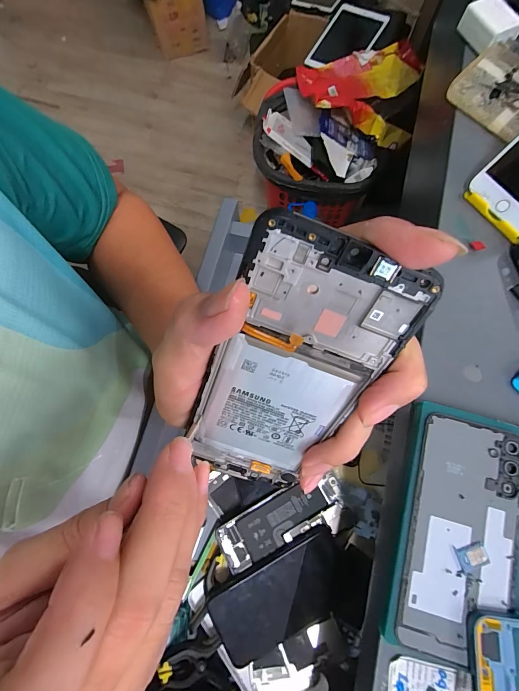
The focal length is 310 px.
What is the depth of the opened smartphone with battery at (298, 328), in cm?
15.2
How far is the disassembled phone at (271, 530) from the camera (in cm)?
36.9
